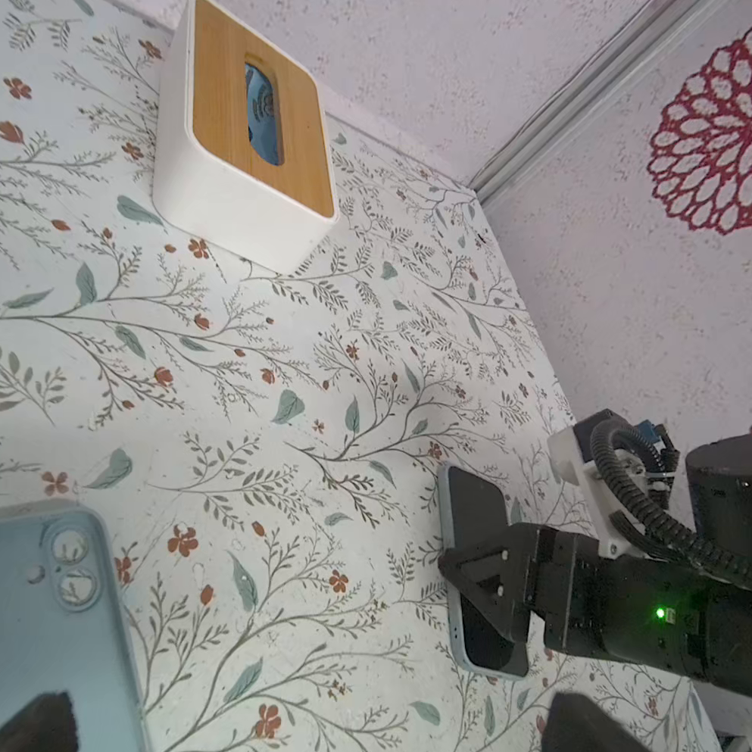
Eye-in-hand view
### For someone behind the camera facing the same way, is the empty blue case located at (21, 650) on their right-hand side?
no

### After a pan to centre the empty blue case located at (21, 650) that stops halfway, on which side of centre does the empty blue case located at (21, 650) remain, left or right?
left

